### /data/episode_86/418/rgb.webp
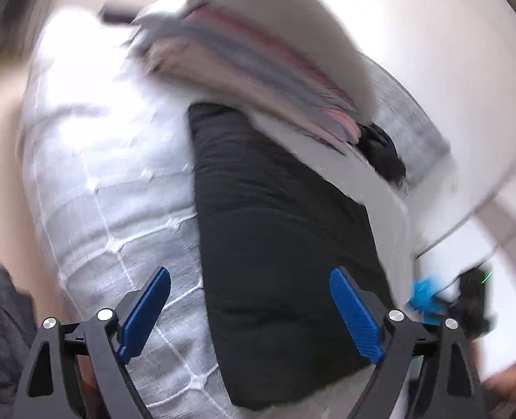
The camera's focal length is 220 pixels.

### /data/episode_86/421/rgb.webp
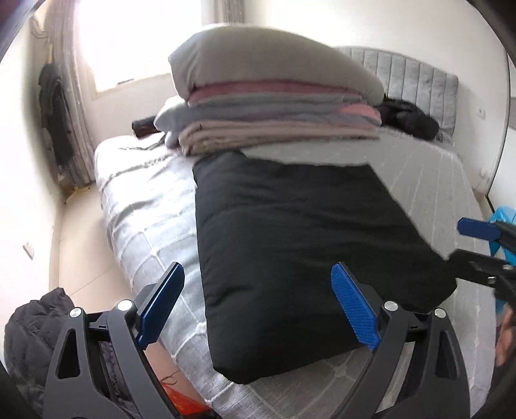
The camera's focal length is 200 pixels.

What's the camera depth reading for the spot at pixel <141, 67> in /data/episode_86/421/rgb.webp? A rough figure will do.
About 1.6 m.

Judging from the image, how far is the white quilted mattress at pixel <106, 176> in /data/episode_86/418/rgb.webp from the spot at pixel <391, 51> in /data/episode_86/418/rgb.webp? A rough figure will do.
It's about 2.6 m.

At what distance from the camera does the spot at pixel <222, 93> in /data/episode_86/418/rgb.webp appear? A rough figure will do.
Looks like 0.6 m.

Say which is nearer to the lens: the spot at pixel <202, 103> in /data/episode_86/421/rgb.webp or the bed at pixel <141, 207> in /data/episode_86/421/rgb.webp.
The bed at pixel <141, 207> in /data/episode_86/421/rgb.webp is nearer.

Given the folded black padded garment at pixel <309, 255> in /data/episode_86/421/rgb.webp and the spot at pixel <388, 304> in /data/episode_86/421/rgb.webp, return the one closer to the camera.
That would be the spot at pixel <388, 304> in /data/episode_86/421/rgb.webp.

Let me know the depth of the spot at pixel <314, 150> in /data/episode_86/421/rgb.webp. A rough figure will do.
I'd estimate 0.6 m.

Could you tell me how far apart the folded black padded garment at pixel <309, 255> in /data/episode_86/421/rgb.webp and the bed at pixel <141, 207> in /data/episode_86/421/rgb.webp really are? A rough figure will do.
Just about 0.4 m.

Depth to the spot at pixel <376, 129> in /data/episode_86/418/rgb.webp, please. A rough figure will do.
It's about 1.4 m away.

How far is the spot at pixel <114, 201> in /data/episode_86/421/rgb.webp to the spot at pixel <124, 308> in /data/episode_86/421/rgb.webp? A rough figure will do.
I get 0.5 m.

